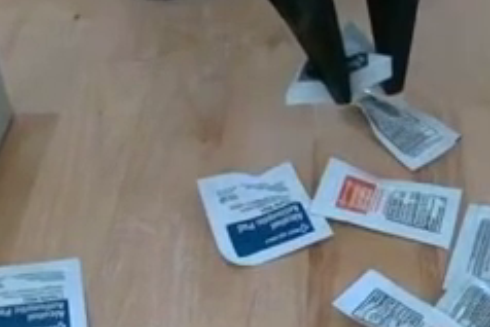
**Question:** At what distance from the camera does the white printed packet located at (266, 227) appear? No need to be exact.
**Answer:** About 31cm.

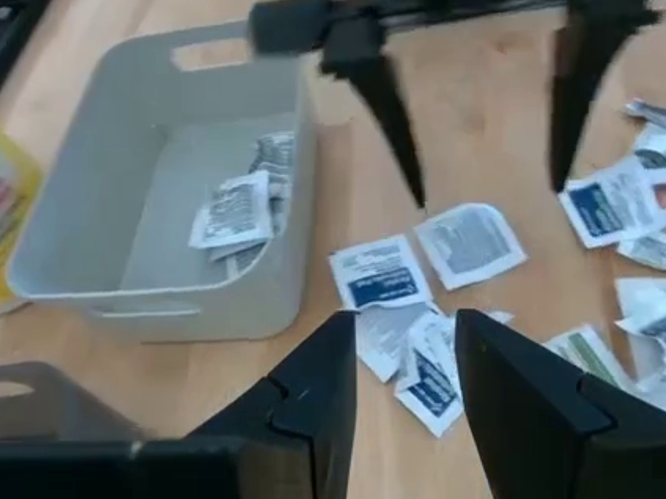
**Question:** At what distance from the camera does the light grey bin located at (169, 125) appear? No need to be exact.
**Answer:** About 39cm.

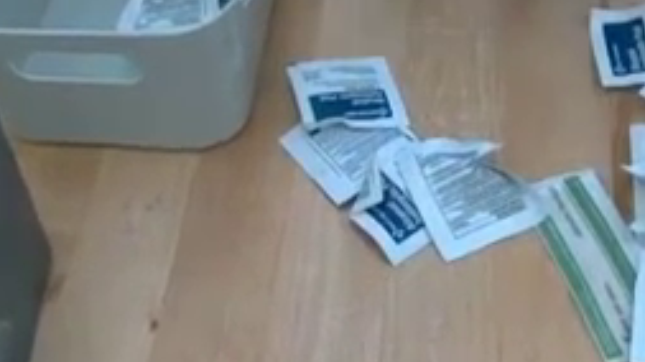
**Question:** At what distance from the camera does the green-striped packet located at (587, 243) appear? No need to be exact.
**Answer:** About 34cm.

